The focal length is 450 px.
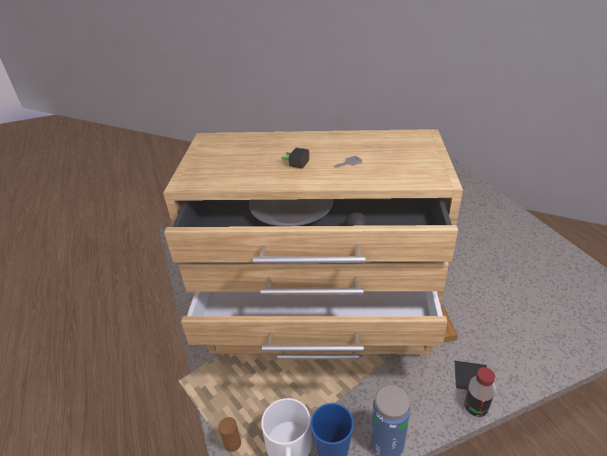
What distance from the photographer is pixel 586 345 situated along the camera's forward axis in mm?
946

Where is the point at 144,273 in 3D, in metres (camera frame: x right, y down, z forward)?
(-0.912, 0.263, 2.630)

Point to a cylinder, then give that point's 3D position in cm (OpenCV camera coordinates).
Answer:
(229, 434), at (-12.6, 35.5, 77.9)

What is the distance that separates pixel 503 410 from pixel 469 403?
0.084 m

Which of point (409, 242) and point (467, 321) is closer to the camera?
point (409, 242)

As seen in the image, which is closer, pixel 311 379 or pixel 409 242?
pixel 409 242

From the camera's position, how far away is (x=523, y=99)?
2.558 m

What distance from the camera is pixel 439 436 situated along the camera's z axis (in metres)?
0.810

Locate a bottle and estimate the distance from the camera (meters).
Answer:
(480,394), 0.783 meters

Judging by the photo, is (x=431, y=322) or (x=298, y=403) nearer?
(x=431, y=322)

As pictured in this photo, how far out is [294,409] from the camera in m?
0.821

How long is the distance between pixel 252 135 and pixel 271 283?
31.3cm

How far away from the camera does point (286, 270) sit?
0.737 m

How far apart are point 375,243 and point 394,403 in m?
0.263

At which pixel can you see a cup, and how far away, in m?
[331, 430], 0.794 m

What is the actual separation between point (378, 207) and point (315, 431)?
400 mm

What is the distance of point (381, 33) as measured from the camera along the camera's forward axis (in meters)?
2.715

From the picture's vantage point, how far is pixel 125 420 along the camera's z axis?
1906 millimetres

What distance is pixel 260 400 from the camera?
0.892 metres

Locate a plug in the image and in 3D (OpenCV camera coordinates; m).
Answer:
(298, 157), at (-0.008, -0.119, 0.766)

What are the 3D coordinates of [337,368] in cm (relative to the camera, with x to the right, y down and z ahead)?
(7.1, 29.4, 93.9)
